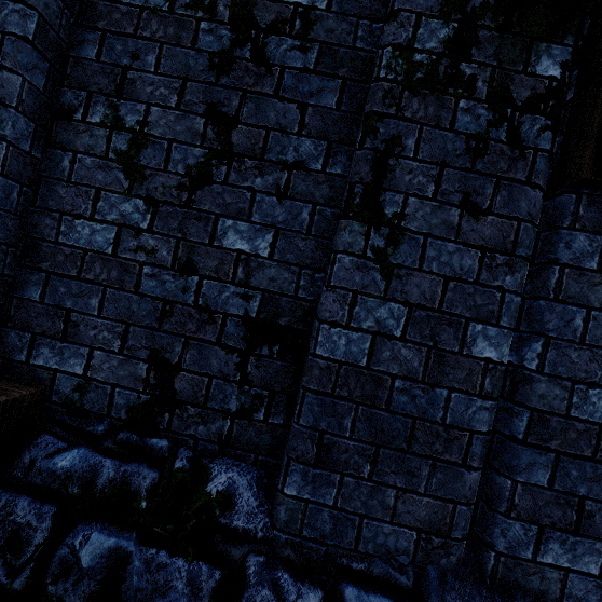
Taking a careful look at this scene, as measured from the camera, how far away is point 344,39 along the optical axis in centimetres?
215

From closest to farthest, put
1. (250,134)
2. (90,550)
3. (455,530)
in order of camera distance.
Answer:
(90,550) < (455,530) < (250,134)

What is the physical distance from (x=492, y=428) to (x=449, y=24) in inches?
85.1

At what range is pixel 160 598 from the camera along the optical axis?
5.03ft

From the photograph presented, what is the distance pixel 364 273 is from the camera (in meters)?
1.81

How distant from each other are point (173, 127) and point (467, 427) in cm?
239

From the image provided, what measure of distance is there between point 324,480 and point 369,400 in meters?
0.47

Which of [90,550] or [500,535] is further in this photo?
[500,535]

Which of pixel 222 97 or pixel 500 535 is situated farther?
pixel 222 97

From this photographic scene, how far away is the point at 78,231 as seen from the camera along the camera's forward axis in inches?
82.2

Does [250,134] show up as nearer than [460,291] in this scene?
No

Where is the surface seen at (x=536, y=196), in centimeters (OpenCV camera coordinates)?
(119, -52, 183)

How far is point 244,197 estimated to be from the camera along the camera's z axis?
6.91 ft

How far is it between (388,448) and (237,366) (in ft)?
3.12

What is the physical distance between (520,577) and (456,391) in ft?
3.21

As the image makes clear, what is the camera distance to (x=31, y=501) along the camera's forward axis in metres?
1.68

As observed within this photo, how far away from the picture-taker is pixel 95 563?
155 cm

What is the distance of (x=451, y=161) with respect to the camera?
1.83m

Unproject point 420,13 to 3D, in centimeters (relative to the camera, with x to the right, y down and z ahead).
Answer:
(61, -148, 186)

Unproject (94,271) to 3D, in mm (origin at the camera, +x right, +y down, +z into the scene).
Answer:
(-1283, -181, 2080)

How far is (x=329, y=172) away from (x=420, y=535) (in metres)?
2.05

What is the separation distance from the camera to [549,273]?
1.84 meters

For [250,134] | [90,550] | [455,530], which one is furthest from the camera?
[250,134]
